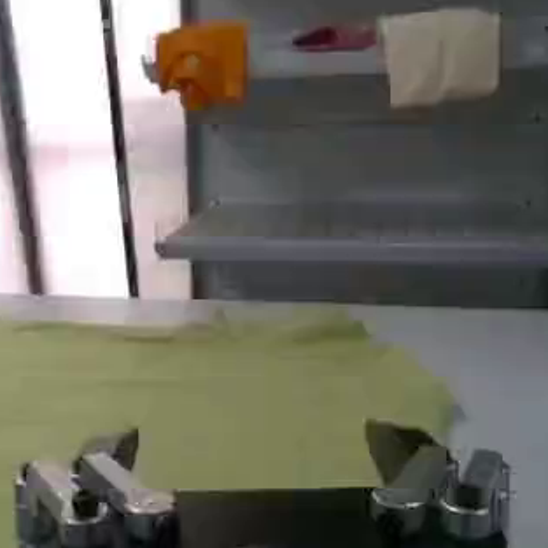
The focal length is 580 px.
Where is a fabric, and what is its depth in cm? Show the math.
Position in the image: (440, 42)
Edge pixels: (386, 64), (499, 49)
Apparent span = sqrt((499 - 386)**2 + (64 - 49)**2) = 114 px
Real span ~ 19.4 cm
Distance = focal length * real span / apparent span = 580 * 19.4 / 114 = 98.7 cm
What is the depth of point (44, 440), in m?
0.420
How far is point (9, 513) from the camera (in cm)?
34.5
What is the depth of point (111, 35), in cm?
105.5
